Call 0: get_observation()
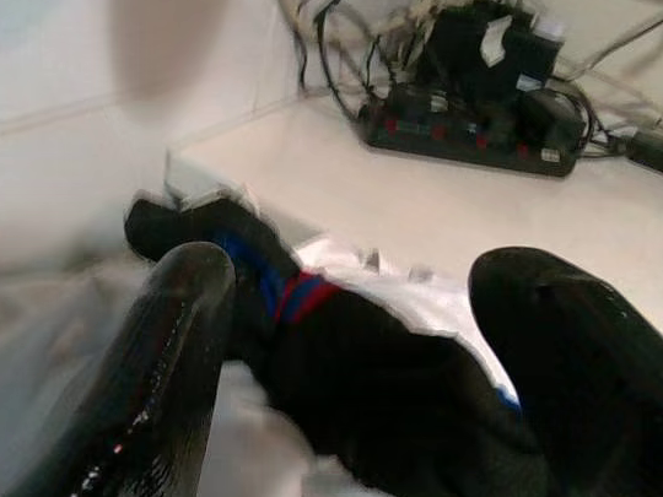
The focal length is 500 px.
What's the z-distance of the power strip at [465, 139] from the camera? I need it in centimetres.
49.9
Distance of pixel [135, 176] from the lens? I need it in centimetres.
34.2
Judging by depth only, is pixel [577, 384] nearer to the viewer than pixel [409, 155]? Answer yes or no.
Yes
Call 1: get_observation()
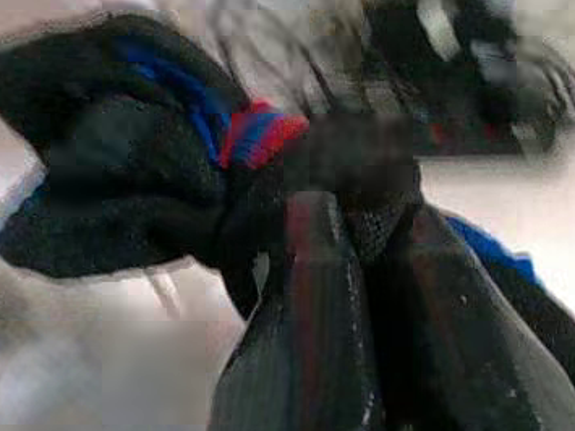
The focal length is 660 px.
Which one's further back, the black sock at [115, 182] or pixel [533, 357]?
black sock at [115, 182]
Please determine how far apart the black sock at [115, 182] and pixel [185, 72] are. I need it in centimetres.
2.9
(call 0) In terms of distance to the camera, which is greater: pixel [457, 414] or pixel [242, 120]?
pixel [242, 120]
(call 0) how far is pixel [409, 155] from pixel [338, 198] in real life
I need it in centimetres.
12.7
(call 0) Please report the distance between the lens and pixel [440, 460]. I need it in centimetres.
11.3
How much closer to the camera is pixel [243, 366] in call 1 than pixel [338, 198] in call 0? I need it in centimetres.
30.6
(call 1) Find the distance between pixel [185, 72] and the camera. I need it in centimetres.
14.2
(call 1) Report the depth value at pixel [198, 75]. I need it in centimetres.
14.2
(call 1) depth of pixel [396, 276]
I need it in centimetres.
7.4
